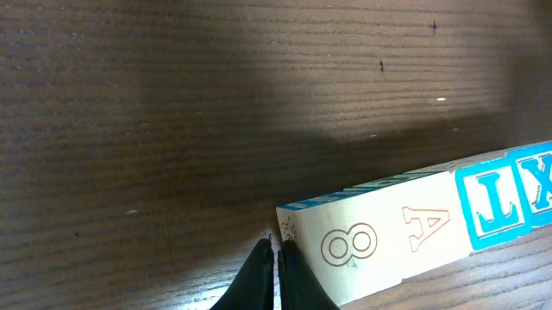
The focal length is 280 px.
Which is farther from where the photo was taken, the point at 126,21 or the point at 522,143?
the point at 522,143

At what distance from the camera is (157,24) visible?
0.311 feet

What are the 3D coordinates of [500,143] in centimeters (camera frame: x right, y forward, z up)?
(12.5, 15.6, 0.7)

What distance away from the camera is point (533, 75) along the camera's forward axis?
0.165 m

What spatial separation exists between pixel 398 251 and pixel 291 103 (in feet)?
0.218

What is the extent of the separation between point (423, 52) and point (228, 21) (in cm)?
9.5

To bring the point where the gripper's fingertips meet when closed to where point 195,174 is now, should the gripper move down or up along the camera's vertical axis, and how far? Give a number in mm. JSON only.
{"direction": "up", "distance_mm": 27}

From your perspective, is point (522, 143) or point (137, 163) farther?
point (522, 143)

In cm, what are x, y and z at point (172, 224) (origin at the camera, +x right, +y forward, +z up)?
(-3.8, 9.8, -2.4)

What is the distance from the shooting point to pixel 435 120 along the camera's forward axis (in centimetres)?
13.9

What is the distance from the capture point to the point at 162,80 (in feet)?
0.315

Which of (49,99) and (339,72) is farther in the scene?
(339,72)

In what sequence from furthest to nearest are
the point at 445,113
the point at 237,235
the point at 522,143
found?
the point at 522,143 > the point at 445,113 > the point at 237,235

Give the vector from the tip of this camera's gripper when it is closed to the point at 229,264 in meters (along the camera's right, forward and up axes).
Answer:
(-0.018, 0.010, -0.008)

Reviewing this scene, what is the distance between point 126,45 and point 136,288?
8.2cm

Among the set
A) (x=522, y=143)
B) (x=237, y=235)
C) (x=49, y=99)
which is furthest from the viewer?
(x=522, y=143)

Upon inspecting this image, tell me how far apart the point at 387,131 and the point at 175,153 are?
0.304 feet

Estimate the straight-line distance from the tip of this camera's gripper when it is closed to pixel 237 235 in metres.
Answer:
0.019

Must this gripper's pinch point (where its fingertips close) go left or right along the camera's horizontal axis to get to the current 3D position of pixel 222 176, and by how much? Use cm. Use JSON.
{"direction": "left", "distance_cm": 2.0}

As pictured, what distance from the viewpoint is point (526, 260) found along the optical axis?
0.543 ft

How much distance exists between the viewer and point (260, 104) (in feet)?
0.356

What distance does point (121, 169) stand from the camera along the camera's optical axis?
92 mm

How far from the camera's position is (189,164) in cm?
10.0

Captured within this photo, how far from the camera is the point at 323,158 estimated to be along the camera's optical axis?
0.118 meters

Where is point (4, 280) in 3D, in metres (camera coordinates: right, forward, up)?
(-0.082, 0.083, -0.037)

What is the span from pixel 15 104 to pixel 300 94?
3.66 inches

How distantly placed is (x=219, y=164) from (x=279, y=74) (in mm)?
42
